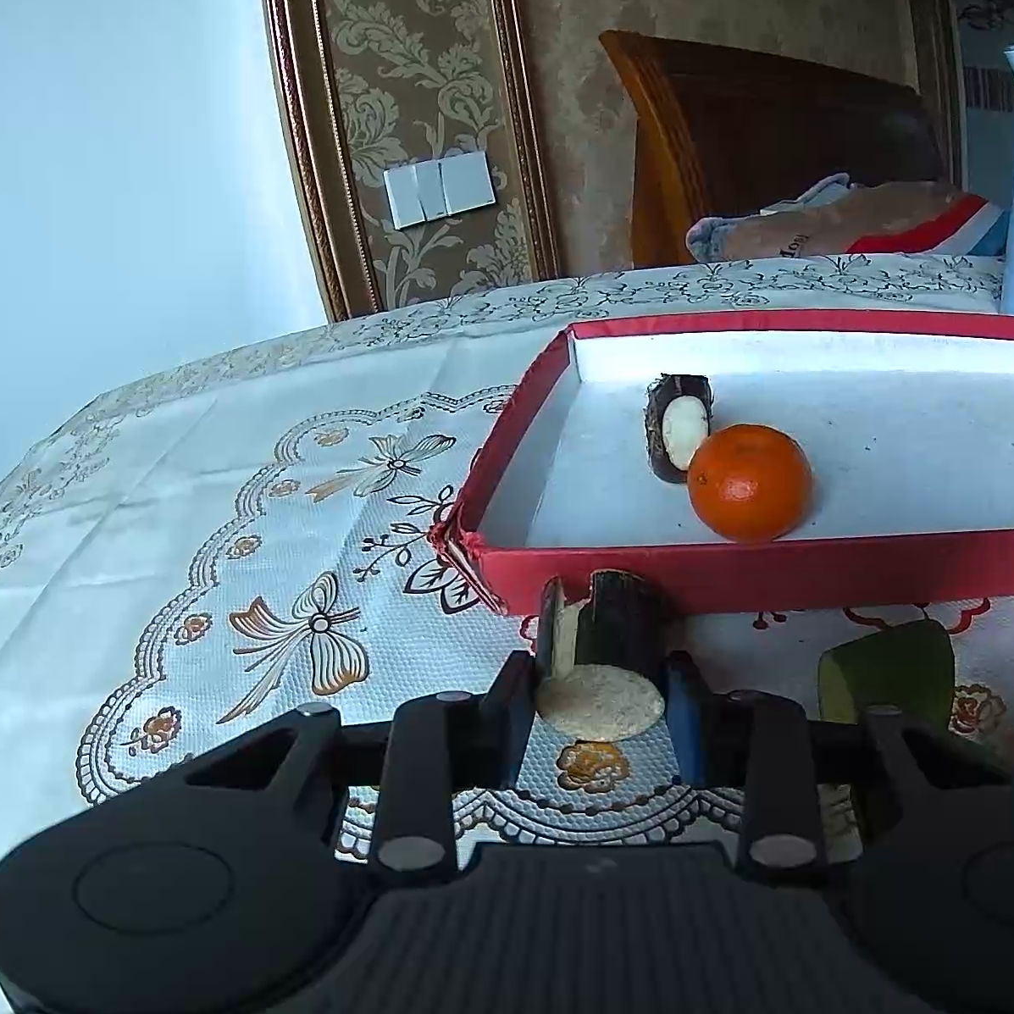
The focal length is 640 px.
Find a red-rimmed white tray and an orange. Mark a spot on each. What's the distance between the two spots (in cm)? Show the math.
Red-rimmed white tray: pixel (950, 491), depth ≈ 22.5 cm
Orange: pixel (748, 480), depth ≈ 20.1 cm
Offset in the image plane ≈ 9.1 cm
Depth offset = 22.5 − 20.1 = 2.4 cm
Distance = √(offset in the image plane² + depth offset²) = √(9.1² + 2.4²) = 9.4 cm
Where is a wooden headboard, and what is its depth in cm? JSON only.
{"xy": [739, 132], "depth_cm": 114.4}
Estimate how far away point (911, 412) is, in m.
0.28
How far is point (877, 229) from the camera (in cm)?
106.6
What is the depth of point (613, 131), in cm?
106.0
